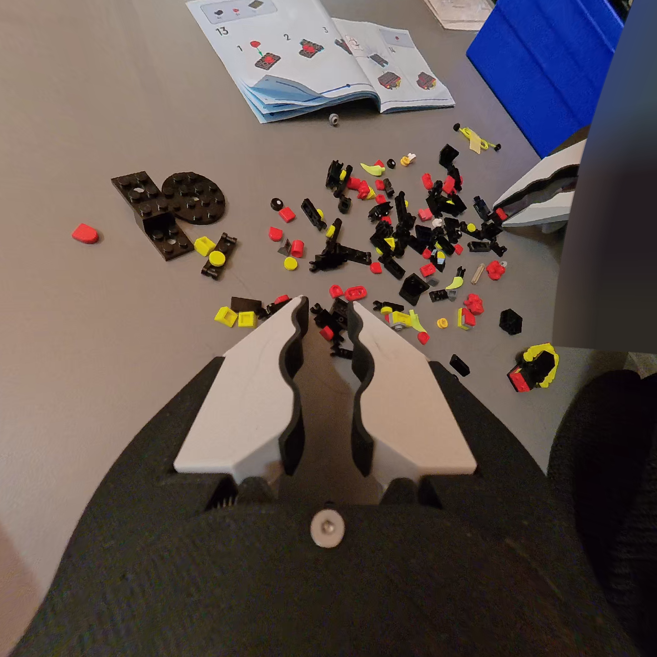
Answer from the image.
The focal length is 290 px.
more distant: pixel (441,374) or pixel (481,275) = pixel (481,275)
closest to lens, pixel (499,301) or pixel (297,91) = pixel (297,91)
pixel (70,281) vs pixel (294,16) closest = pixel (70,281)
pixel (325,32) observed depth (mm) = 233
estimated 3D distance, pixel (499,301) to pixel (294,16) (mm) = 286
